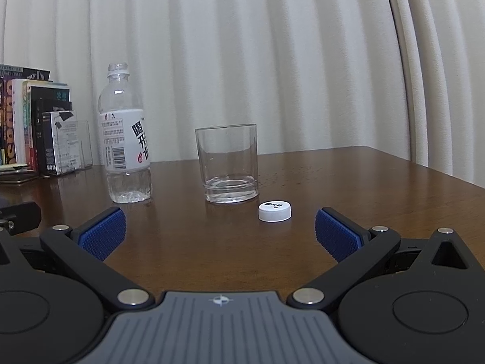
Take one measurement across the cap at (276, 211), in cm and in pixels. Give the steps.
Real size ≈ 2.8 cm
Edges: (258, 211), (290, 211)
Apparent size = 290 - 258 = 32 px
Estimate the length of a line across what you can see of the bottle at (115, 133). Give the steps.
Real size ≈ 5.9 cm
Edges: (98, 136), (144, 130)
Apparent size = √((144 - 98)² + (136 - 130)²) = 46 px
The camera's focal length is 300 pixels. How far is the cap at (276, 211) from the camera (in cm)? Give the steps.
Distance = focal length × real size / apparent size = 300 × 2.8 / 32 = 26.2 cm
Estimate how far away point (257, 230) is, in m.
0.234
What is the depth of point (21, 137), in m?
0.639
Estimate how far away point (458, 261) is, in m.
0.059
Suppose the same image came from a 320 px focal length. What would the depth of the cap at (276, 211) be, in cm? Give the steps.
Distance = focal length × real size / apparent size = 320 × 2.8 / 32 = 28.0 cm
